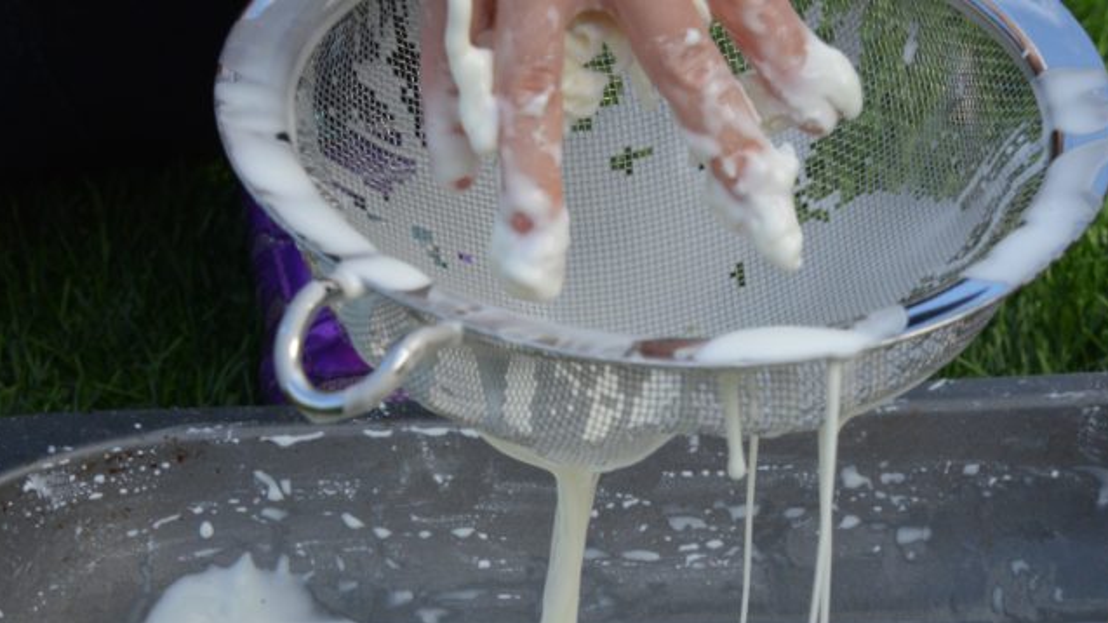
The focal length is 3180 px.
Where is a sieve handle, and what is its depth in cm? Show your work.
Location: (369, 381)
Opposite edges: (277, 348), (460, 338)
Apparent span = √((460 − 277)² + (348 − 338)²) = 183 px
True span ≈ 3.5 cm
Depth = focal length × true span ÷ apparent span = 3180 × 3.5 ÷ 183 = 60.8 cm
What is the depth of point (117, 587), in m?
0.799
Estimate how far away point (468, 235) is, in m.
0.727
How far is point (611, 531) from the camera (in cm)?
82.0
